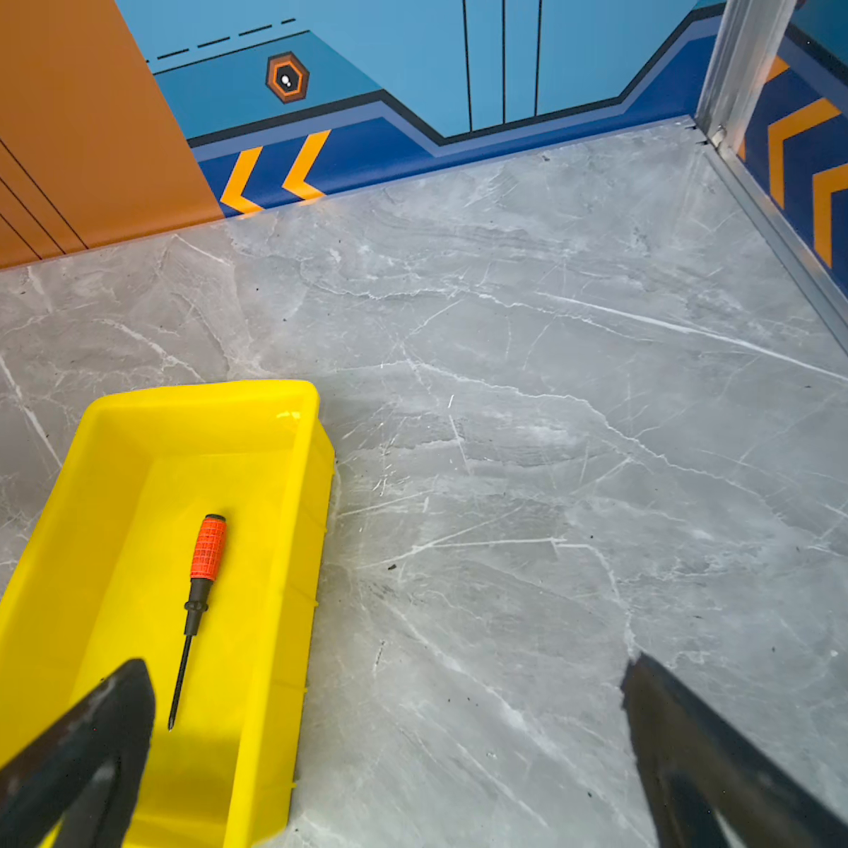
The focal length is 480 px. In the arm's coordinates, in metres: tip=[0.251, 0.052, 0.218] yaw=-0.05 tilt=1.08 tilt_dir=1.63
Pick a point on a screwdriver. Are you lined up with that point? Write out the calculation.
Screwdriver: pixel (208, 555)
Going straight down, the gripper lands at: (465, 729)
Gap right in the picture ≈ -0.165 m
Gap up in the picture ≈ 0.099 m
Picture right, in the arm's axes = (cos(yaw), sin(yaw)) = (cos(-0.05), sin(-0.05)) = (0.999, -0.050)
Picture up, in the arm's axes = (-sin(yaw), cos(yaw)) = (0.050, 0.999)
Move = gap right × picture right + gap up × picture up = -0.165 × (0.999, -0.050) + 0.099 × (0.050, 0.999) = (-0.160, 0.107) m
Goal = tip + move = (0.251, 0.052) + (-0.160, 0.107) = (0.091, 0.159) m
Length of the move = √((-0.160)² + 0.107²) = 0.192 m
Lined up (within 0.02 m)? 0.192 ≥ 0.02, so no
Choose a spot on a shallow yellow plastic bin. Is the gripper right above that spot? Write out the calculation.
Shallow yellow plastic bin: pixel (174, 454)
Going straight down, the gripper lands at: (465, 729)
Gap right in the picture ≈ -0.222 m
Gap up in the picture ≈ 0.187 m
Picture right, in the arm's axes = (cos(yaw), sin(yaw)) = (cos(-0.05), sin(-0.05)) = (0.999, -0.050)
Picture up, in the arm's axes = (-sin(yaw), cos(yaw)) = (0.050, 0.999)
Move = gap right × picture right + gap up × picture up = -0.222 × (0.999, -0.050) + 0.187 × (0.050, 0.999) = (-0.212, 0.198) m
Goal = tip + move = (0.251, 0.052) + (-0.212, 0.198) = (0.039, 0.250) m
Length of the move = √((-0.212)² + 0.198²) = 0.290 m
Lined up (within 0.02 m)? 0.290 ≥ 0.02, so no
